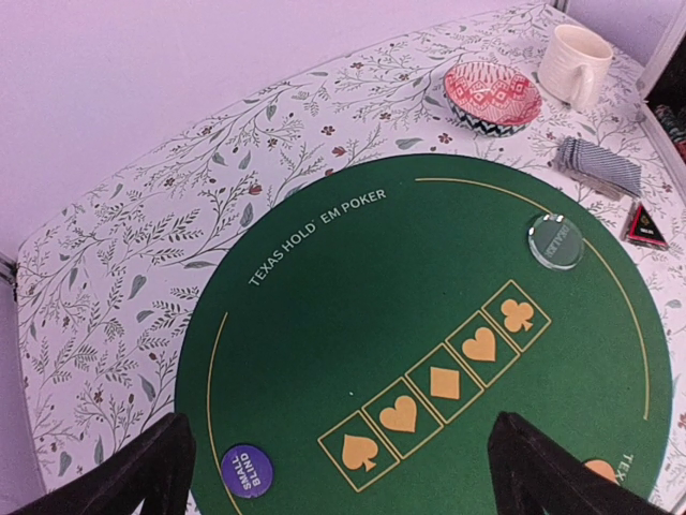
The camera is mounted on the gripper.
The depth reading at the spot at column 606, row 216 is 333 mm.
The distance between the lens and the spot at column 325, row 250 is 352 mm.
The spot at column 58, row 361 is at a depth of 332 mm.
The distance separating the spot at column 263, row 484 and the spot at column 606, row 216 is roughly 435 mm.
